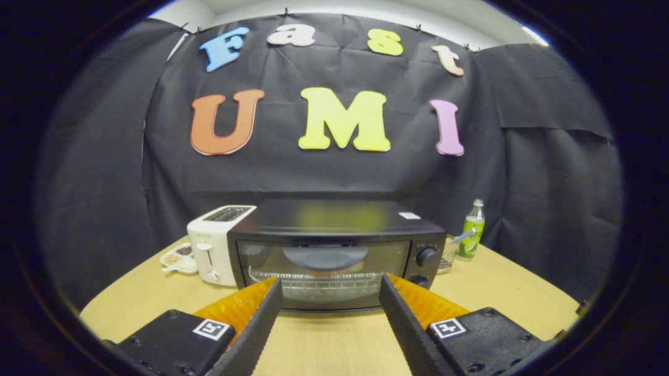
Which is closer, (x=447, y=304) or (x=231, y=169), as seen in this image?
(x=447, y=304)

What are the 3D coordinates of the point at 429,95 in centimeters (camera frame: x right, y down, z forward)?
(44.5, -51.7, 78.7)

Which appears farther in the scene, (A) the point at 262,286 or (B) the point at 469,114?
(B) the point at 469,114

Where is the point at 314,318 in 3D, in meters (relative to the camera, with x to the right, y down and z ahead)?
(-0.028, 0.213, 0.231)

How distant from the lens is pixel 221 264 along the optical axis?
28.8cm

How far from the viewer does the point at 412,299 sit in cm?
9.7

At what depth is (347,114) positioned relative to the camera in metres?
0.747

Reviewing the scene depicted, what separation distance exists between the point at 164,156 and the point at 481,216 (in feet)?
3.749

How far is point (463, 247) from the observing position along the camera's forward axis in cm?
41.6

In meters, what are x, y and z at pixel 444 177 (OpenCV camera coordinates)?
(0.473, -0.061, 0.778)

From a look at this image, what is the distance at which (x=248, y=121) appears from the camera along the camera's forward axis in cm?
68.5

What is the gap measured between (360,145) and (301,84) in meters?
0.391

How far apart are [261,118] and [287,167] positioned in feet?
0.830

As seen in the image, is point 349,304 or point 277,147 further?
point 277,147

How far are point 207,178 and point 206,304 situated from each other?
1.847 ft

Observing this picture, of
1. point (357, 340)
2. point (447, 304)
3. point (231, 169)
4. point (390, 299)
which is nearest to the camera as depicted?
point (447, 304)

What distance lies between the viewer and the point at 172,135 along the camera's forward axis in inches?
24.43

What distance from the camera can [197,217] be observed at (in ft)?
2.120

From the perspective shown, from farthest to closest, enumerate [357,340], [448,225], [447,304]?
1. [448,225]
2. [357,340]
3. [447,304]

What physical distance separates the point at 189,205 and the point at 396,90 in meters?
1.026

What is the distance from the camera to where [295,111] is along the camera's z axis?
28.30 inches

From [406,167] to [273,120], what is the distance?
0.542 metres

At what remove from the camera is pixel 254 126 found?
688mm
